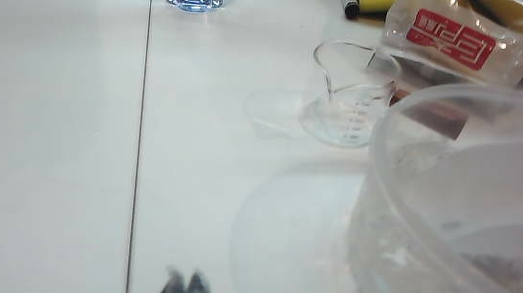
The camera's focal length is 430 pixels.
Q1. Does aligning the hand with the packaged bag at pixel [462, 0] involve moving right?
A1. Yes.

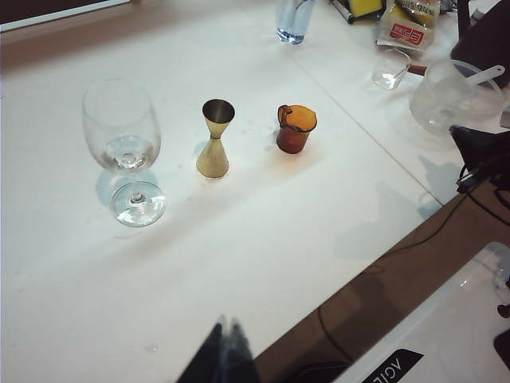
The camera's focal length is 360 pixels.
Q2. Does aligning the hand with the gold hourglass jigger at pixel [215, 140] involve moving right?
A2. No.

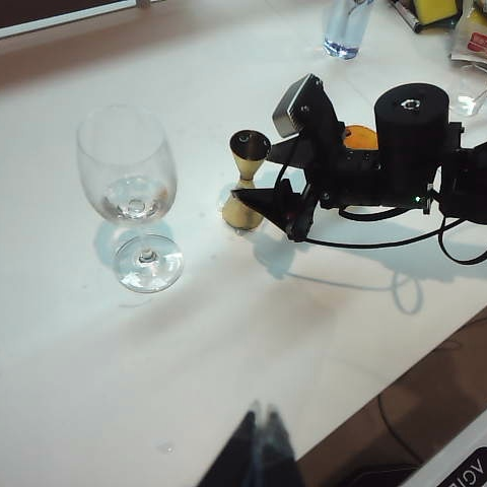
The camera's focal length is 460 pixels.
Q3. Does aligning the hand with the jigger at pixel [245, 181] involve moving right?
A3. No.

